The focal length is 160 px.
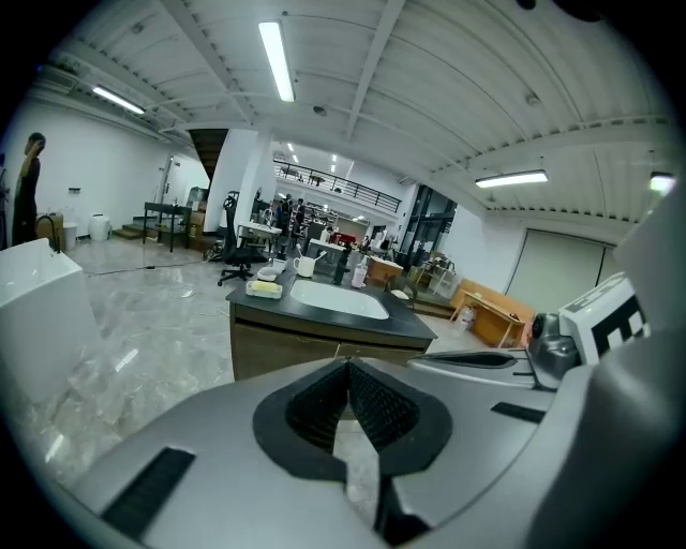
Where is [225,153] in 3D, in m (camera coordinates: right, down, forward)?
(-2.461, -2.553, 2.355)

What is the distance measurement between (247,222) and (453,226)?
18.124ft

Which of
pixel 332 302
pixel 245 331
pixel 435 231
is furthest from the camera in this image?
pixel 435 231

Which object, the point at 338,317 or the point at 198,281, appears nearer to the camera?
the point at 338,317

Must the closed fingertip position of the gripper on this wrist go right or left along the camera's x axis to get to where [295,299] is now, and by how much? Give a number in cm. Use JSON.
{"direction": "left", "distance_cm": 19.6}

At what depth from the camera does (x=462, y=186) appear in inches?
110.90

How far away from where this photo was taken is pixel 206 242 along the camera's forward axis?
2663mm

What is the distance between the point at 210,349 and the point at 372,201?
701.8cm

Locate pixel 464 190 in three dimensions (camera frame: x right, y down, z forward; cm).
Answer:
(270.6, -202.5, 294.8)

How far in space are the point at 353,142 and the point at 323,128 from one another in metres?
0.62

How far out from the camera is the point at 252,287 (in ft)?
1.66

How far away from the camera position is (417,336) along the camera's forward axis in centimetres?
59.0

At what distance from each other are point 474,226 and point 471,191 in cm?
121.0

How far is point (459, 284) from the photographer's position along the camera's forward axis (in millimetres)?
3795

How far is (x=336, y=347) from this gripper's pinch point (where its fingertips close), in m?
0.49

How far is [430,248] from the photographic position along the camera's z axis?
5.68 m

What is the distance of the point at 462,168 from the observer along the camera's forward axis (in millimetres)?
1953

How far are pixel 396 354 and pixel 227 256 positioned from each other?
2.10 metres

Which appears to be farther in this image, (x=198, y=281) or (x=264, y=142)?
(x=264, y=142)

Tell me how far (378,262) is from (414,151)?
7.221 ft

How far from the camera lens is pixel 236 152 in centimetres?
255.0

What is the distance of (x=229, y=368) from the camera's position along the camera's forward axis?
0.90 m

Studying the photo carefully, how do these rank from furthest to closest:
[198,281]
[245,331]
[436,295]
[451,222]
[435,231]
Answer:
[435,231] > [451,222] > [436,295] > [198,281] > [245,331]

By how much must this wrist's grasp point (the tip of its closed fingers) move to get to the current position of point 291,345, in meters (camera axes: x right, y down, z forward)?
(-0.201, 0.182, 0.416)

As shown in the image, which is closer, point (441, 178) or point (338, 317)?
point (338, 317)

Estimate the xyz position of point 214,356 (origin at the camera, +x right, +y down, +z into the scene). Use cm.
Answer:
(-95.8, 57.0, 92.3)

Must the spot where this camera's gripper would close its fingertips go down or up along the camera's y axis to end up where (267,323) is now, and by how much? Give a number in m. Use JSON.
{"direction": "down", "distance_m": 0.091}
